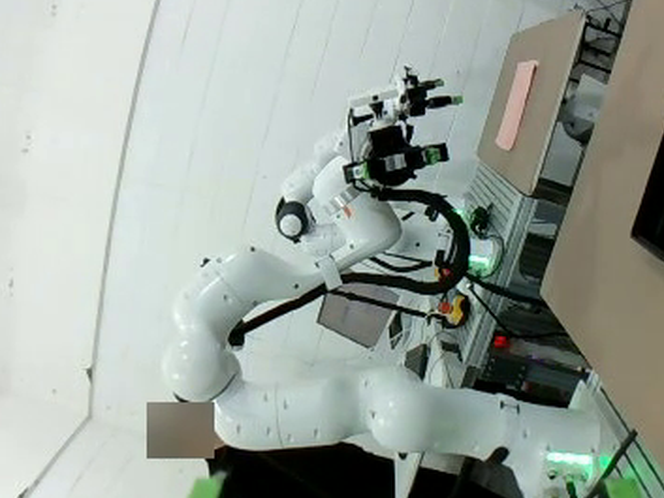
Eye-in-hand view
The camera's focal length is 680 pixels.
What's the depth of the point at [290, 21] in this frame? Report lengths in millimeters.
3436mm.
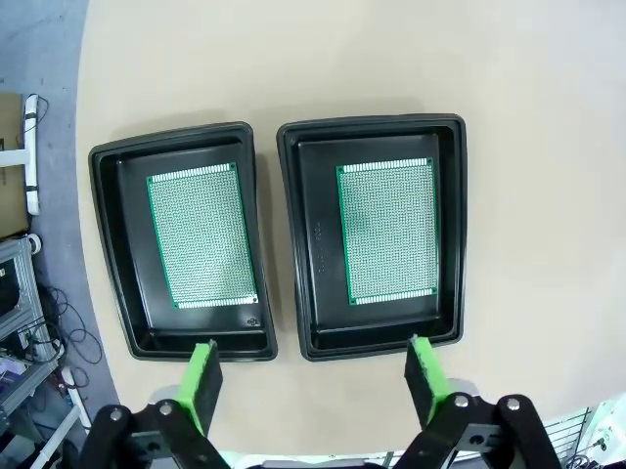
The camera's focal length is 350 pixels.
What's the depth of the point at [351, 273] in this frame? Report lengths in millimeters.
294mm.
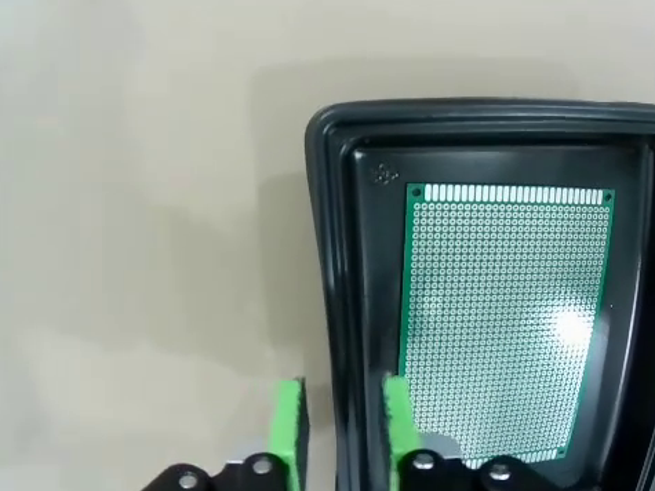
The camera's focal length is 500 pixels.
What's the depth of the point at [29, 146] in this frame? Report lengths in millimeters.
157mm.
